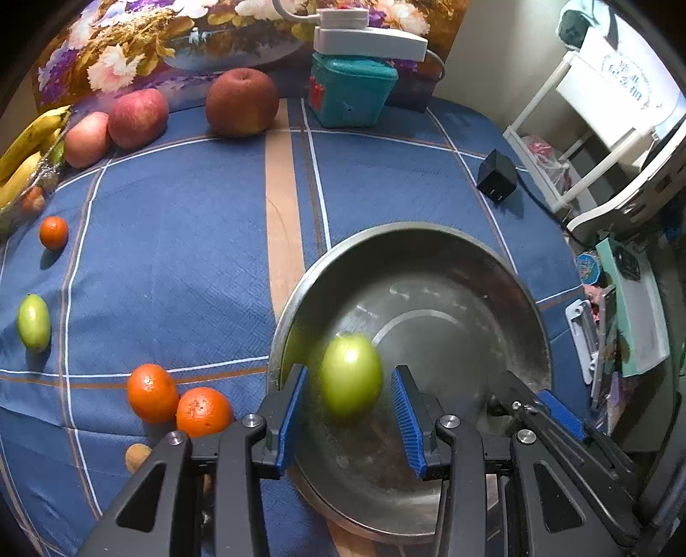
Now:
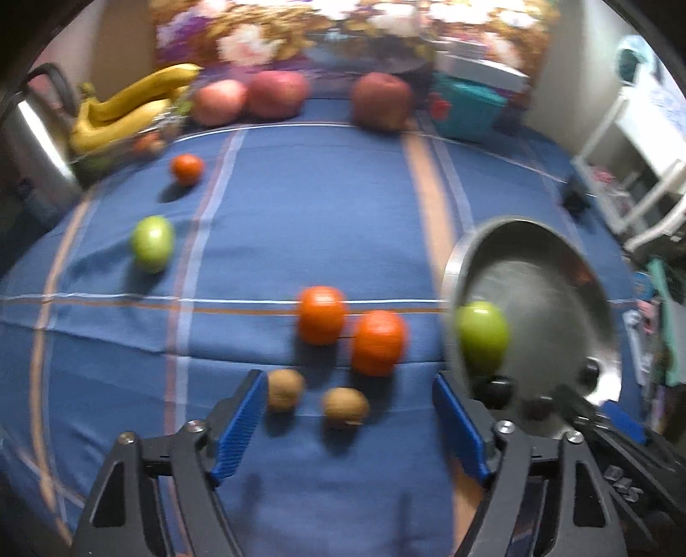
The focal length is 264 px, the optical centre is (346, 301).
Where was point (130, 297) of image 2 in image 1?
[33, 375]
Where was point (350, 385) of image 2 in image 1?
hidden
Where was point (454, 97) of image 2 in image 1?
[330, 78]
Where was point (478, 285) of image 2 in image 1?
[341, 320]
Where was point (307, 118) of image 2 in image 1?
[169, 137]
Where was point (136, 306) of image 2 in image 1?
[38, 383]
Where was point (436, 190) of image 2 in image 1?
[293, 204]
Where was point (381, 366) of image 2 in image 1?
hidden
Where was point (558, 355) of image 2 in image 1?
[466, 387]
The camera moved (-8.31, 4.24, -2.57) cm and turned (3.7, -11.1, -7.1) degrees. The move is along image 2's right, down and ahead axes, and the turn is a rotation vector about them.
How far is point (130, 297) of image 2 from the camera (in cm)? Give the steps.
Match in image 1: (33, 375)
Lens distortion: too large to triangulate
Depth by eye ≈ 16.9 cm
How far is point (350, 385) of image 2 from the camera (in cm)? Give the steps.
Match in image 1: hidden, so can't triangulate
Depth by eye ≈ 16.6 cm
